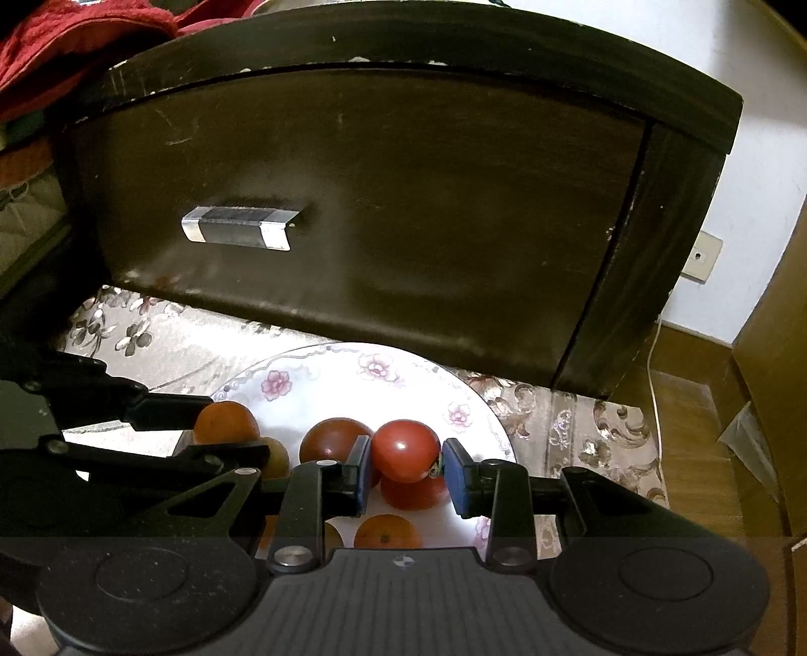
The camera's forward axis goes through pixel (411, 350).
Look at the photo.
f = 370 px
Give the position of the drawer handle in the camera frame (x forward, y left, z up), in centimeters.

20.9, 10.7, 8.2

